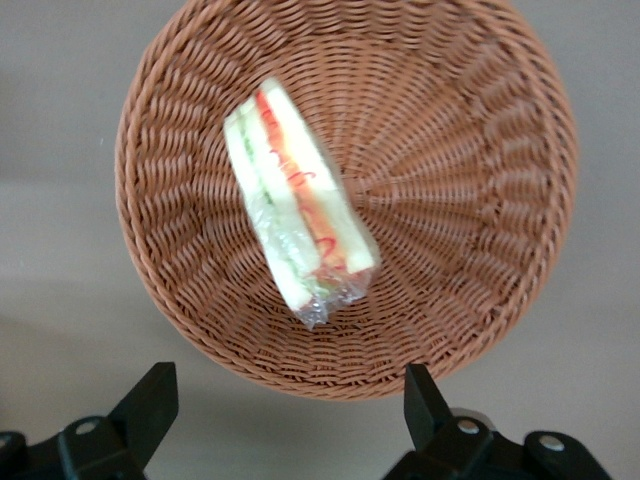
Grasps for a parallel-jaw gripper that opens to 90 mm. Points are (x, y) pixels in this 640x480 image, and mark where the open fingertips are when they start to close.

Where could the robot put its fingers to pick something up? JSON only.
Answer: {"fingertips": [[251, 269], [362, 168]]}

